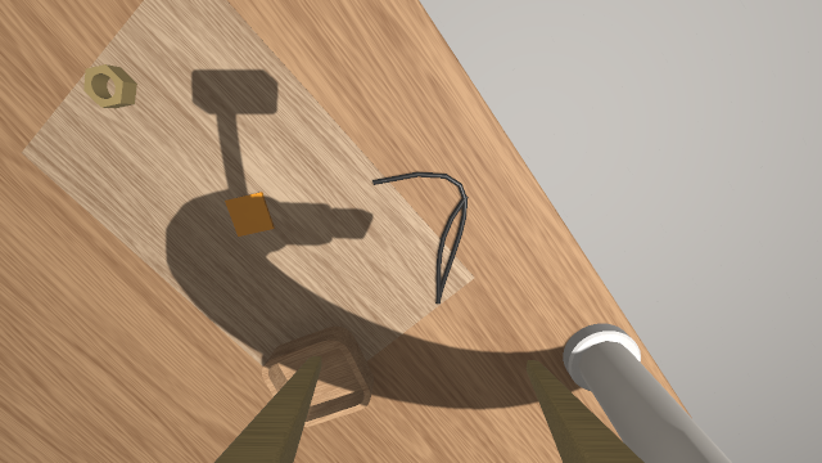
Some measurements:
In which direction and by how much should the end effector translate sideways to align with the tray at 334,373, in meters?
0.106 m to the left
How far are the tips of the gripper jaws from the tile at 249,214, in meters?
0.351 m
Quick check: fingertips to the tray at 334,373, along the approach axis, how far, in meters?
0.282 m
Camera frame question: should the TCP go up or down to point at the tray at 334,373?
down
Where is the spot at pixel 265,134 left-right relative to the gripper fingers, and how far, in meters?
0.166 m to the left
